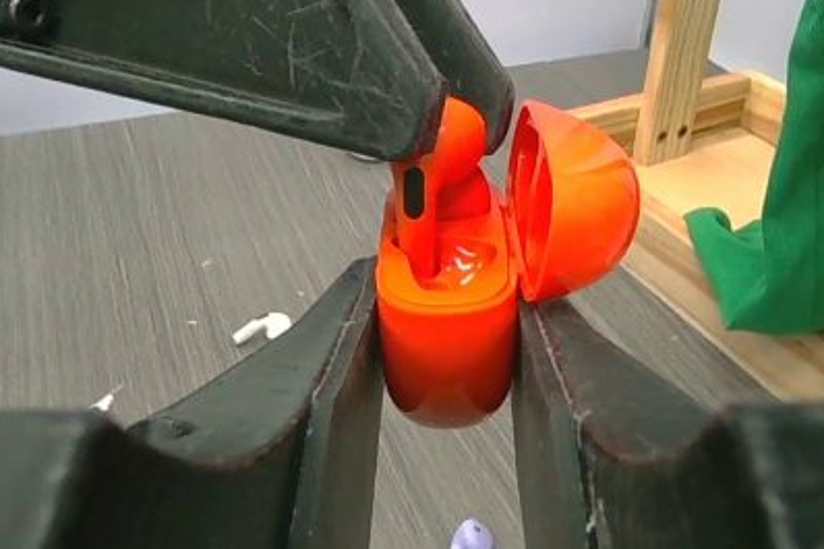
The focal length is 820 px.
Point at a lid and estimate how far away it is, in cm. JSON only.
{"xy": [574, 187], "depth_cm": 11.0}
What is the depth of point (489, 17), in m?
0.845
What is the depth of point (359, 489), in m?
0.107
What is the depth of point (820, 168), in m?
0.361
